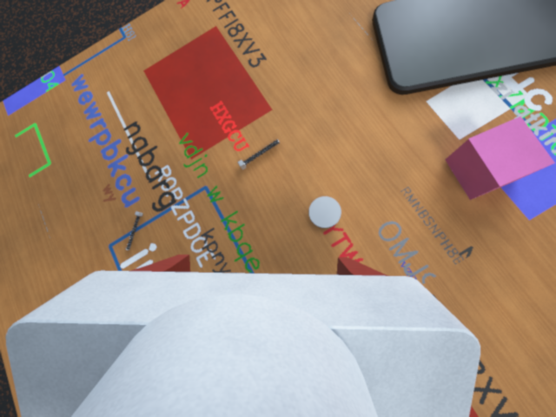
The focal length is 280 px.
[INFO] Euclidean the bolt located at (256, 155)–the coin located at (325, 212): 6 centimetres
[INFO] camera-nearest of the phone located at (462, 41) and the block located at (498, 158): the block
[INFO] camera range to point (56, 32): 131 centimetres
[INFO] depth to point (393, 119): 19 centimetres
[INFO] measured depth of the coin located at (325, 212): 18 centimetres
